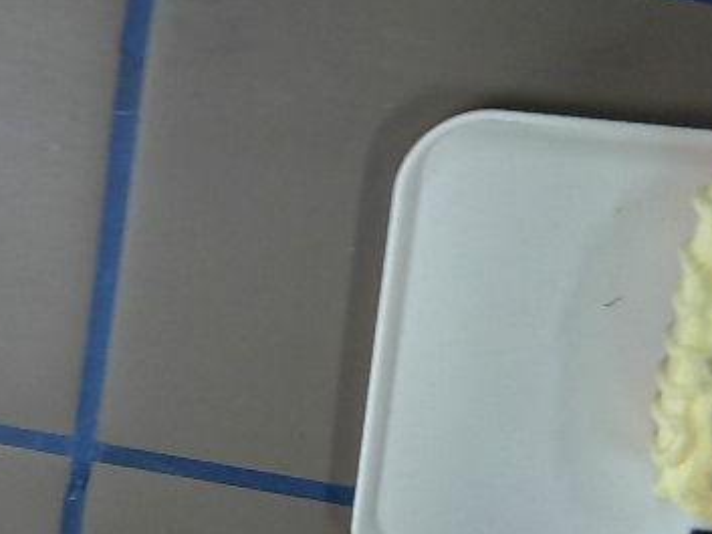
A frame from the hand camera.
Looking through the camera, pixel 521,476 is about 41 cm away.
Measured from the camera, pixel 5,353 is 39 cm away.
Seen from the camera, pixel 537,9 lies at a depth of 34 cm.
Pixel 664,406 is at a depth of 37 cm.
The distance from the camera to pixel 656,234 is 37 cm.
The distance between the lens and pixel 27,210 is 37 cm.
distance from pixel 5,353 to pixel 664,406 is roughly 27 cm
